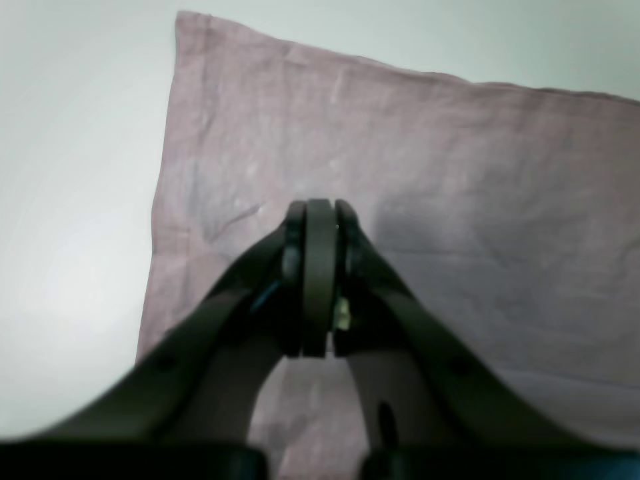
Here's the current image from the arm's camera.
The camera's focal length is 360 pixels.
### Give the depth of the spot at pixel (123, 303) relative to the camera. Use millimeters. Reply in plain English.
The distance from the camera to the spot at pixel (123, 303) is 180 mm.

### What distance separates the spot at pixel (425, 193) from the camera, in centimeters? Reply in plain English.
From the viewpoint of this photo, the spot at pixel (425, 193) is 20.5 cm away.

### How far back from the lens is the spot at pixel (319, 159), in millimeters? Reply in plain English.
The spot at pixel (319, 159) lies at roughly 197 mm from the camera.

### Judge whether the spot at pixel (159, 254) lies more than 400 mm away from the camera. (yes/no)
no

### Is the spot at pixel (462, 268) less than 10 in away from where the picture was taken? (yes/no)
yes

